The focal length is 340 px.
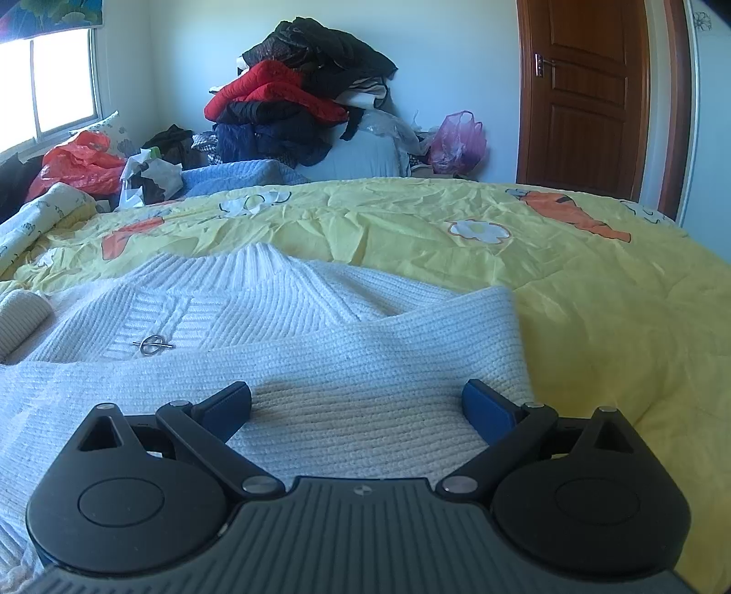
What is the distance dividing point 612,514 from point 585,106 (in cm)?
230.5

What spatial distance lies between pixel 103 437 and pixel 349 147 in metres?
1.624

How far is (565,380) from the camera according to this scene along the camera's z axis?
153 millimetres

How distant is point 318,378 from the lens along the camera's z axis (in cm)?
15.3

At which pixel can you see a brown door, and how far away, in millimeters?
(585, 92), 1411 millimeters

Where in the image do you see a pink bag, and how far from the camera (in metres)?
[457, 137], 1.579 metres

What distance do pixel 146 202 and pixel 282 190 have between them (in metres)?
0.363

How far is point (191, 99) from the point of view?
2.008 meters

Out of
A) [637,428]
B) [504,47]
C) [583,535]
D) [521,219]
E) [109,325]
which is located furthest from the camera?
[504,47]

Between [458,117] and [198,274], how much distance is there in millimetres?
1710

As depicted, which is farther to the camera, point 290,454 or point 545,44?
point 545,44

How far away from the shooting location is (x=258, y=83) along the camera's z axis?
1227 mm

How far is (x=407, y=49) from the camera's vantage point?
1.592m

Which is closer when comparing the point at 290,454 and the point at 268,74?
the point at 290,454

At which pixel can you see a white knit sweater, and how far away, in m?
(274, 297), 0.226 m

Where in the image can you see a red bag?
(78, 165)

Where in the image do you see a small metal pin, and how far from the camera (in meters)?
[153, 344], 0.201 meters

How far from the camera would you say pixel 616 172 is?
161.2 centimetres

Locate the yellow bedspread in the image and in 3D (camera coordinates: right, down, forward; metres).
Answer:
[594,320], at (0.156, 0.011, 0.188)

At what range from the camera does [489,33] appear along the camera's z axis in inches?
55.57

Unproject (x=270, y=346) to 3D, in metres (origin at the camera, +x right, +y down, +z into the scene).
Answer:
(-0.047, 0.022, 0.179)

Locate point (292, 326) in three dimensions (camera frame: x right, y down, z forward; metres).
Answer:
(-0.040, 0.013, 0.202)

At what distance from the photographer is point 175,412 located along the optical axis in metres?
0.081
